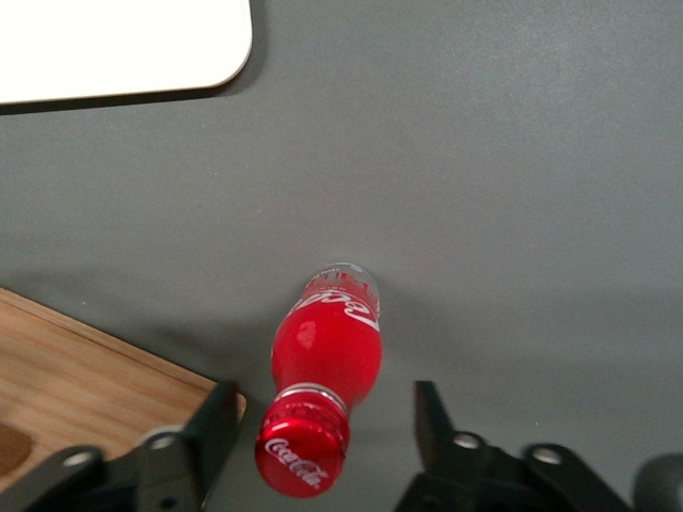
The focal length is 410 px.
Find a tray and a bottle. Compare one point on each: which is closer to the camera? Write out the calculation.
Tray: pixel (116, 44), depth ≈ 27.2 cm
Bottle: pixel (326, 362), depth ≈ 15.1 cm
Comparison: 15.1 < 27.2
Closer to the camera: bottle
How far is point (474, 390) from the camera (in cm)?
30.6
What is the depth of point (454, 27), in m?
0.27
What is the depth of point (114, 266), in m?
0.30
